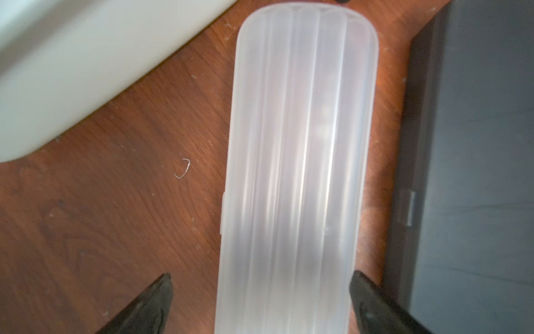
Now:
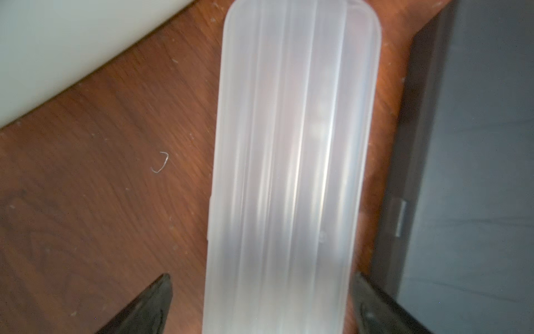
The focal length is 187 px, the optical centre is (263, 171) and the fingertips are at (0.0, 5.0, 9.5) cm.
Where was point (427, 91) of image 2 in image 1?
[428, 89]
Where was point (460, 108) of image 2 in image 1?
[460, 102]
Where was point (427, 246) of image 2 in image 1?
[439, 233]
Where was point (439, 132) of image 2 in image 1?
[441, 125]
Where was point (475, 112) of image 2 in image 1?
[475, 104]
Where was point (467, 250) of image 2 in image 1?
[478, 235]
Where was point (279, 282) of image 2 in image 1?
[287, 278]
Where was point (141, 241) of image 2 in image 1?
[167, 242]
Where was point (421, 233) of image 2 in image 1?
[432, 221]
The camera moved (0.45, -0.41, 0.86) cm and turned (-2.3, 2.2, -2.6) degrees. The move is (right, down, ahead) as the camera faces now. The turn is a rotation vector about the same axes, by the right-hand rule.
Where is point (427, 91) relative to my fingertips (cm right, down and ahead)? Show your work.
In image 1: (428, 89)
Lens distortion: small
With the camera's turn undone = (428, 89) rotated by (2.3, -2.2, 2.6) degrees = (422, 90)
Parallax in x = 422 − 427 = -5 px, too small to triangulate
Depth by eye ≈ 8.7 cm
Right of the camera ≈ 7.6 cm
Down from the camera ≈ -3.5 cm
From the fingertips = (right, down, depth) − fingertips = (7.6, -3.5, 8.7) − (0.0, 5.0, 9.5) = (7.6, -8.5, -0.8) cm
Between the fingers? no
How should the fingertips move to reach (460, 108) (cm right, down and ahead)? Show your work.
In image 1: (460, 102)
Lens distortion: small
With the camera's turn undone = (460, 102) rotated by (2.3, -2.2, 2.6) degrees = (451, 105)
Parallax in x = 451 − 460 = -9 px, too small to triangulate
Depth by eye ≈ 8.1 cm
Right of the camera = (x − centre x) × depth ÷ focal length = (460 − 263) × 8.1 ÷ 187 = 8.5 cm
Down from the camera = (y − centre y) × depth ÷ focal length = (108 − 171) × 8.1 ÷ 187 = -2.7 cm
From the fingertips = (right, down, depth) − fingertips = (8.5, -2.7, 8.1) − (0.0, 5.0, 9.5) = (8.5, -7.7, -1.4) cm
Between the fingers? no
